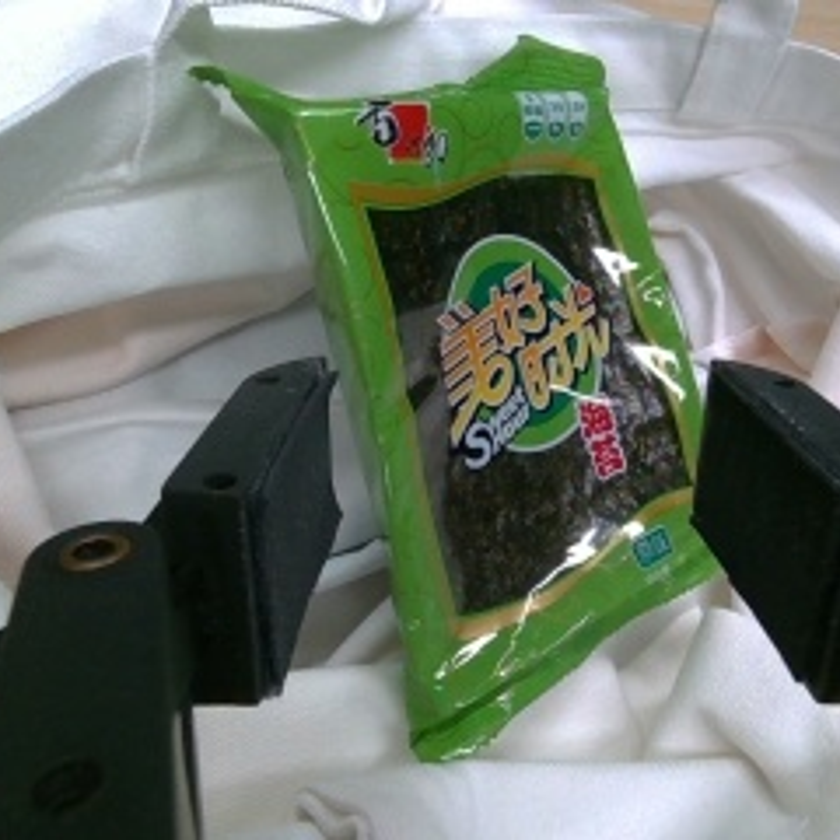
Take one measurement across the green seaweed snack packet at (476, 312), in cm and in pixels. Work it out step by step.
Physical size ≈ 12.8 cm
Edges: (406, 94), (587, 657)
Apparent size = √((587 − 406)² + (657 − 94)²) = 591 px
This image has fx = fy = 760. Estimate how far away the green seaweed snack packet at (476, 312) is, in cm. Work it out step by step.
Distance = focal length × physical size ÷ apparent size = 760 × 12.8 ÷ 591 = 16.5 cm
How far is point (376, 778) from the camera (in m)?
0.145
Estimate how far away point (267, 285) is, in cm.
20.2
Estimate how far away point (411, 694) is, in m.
0.154
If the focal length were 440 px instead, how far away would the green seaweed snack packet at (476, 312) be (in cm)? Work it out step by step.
Distance = focal length × physical size ÷ apparent size = 440 × 12.8 ÷ 591 = 9.5 cm
